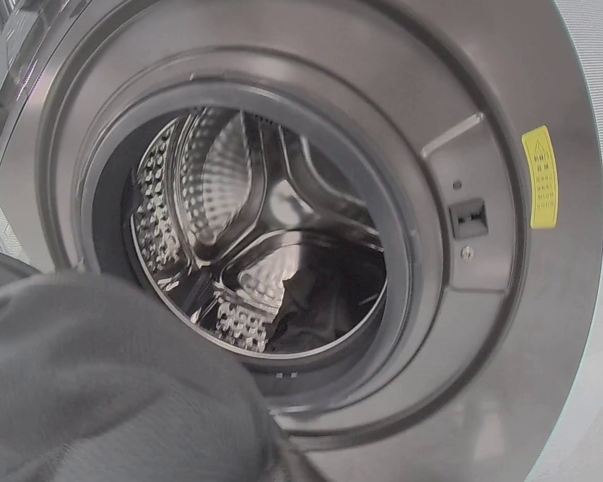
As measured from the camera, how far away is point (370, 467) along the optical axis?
0.830 ft

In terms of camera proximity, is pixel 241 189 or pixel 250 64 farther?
pixel 241 189

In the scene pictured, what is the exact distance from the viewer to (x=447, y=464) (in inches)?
8.90

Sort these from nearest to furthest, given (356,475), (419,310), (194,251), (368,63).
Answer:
(368,63) < (419,310) < (356,475) < (194,251)

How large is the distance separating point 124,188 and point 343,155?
0.227 meters

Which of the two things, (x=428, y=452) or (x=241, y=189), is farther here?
(x=241, y=189)

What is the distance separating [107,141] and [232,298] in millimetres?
434

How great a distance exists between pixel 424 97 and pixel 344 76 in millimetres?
43

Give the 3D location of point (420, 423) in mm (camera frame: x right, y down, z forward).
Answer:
(119, 159, 210)

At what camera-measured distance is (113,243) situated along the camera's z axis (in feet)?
0.855

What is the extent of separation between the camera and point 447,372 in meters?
0.193

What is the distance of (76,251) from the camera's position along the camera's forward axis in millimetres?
243

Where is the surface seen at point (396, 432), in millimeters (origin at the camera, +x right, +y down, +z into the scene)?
(103, 180, 224)

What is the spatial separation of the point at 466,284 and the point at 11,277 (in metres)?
0.426

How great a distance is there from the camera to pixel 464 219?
0.515 ft

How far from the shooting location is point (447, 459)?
22.4 centimetres

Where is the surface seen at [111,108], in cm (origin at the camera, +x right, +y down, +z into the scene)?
(-14.0, -11.3, 17.3)

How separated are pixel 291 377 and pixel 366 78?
285 mm

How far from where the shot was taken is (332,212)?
46.0 centimetres

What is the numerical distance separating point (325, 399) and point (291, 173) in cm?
33.6

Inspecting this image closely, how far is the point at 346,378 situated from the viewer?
0.712ft

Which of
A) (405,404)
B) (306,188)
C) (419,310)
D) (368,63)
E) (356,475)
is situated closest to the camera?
(368,63)

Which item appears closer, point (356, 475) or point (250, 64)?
point (250, 64)
